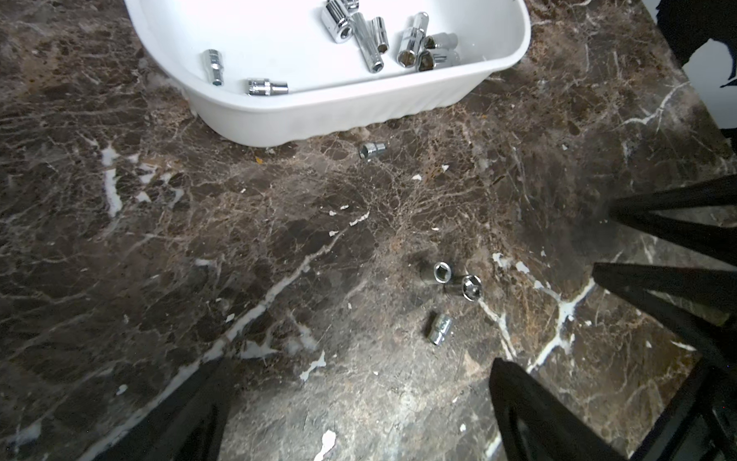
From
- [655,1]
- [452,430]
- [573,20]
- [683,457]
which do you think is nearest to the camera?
[452,430]

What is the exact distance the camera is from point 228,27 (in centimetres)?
18.8

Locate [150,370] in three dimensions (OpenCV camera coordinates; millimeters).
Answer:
(-110, 66, 143)

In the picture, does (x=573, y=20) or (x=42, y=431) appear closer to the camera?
(x=42, y=431)

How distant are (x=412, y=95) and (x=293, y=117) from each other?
0.077 metres

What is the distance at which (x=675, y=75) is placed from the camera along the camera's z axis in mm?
385

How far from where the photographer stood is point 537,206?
25.2 cm

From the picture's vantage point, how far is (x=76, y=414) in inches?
5.17

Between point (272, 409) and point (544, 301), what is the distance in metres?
0.214

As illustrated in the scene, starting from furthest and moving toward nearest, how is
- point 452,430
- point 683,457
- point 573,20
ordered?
point 573,20, point 683,457, point 452,430

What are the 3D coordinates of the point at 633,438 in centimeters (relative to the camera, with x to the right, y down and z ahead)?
(21.0, 15.3, 22.9)

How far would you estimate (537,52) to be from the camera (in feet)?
0.977

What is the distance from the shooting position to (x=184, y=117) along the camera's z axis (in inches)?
6.75

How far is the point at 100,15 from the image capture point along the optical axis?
0.553ft

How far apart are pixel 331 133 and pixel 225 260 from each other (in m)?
0.108

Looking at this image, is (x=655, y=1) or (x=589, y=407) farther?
(x=655, y=1)

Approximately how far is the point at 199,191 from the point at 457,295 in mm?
184

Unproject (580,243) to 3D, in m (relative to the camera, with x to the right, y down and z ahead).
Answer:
(0.194, 0.011, 0.258)

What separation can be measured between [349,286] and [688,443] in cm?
31.5

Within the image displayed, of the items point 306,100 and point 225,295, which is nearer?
point 306,100

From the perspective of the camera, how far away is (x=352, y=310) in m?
0.180

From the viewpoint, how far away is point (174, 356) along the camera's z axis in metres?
0.147

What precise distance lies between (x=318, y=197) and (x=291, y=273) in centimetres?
5.0
